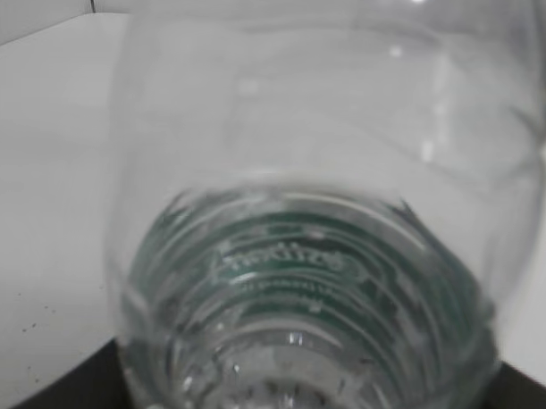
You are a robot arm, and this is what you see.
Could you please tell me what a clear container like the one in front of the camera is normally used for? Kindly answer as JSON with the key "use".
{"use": "holding things, such as a drink or other contents"}

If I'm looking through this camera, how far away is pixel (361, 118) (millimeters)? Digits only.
347

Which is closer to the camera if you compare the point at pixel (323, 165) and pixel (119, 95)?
point at pixel (323, 165)

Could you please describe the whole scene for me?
A clear, shiny container fills most of the view, with a green area and curved rings visible through its lower part. It is in front of a plain, pale grey-white background with a few small dark specks on the left. Dark parts, probably the gripper's, show at the bottom edge, and the picture is rather blurry.

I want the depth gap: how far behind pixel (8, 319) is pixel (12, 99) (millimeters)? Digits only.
181

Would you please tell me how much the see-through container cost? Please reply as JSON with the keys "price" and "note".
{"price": null, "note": "The price can't be determined from the photo."}

